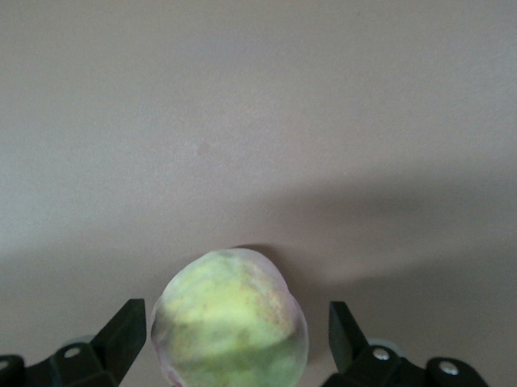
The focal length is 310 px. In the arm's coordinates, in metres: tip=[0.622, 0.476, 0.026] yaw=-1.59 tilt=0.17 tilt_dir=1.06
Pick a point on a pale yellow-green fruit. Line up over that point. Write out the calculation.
Pale yellow-green fruit: at (230, 323)
Going straight down, the gripper lands at: (239, 308)
Offset right in the picture ≈ 0.003 m
Offset up in the picture ≈ 0.007 m, after correcting for the viewing angle (in raw pixels, the point is below the landing spot)
Picture right, in the arm's axes = (cos(yaw), sin(yaw)) = (cos(-1.59), sin(-1.59)) = (-0.019, -1.000)
Picture up, in the arm's axes = (-sin(yaw), cos(yaw)) = (1.000, -0.019)
Move = offset right × picture right + offset up × picture up = 0.003 × (-0.019, -1.000) + 0.007 × (1.000, -0.019) = (0.007, -0.003) m
Goal = tip + move = (0.622, 0.476) + (0.007, -0.003) = (0.629, 0.473) m
Distance to move = √(0.007² + (-0.003)²) = 0.008 m
Lined up to begin with (within 0.02 m)? 0.008 < 0.02, so yes
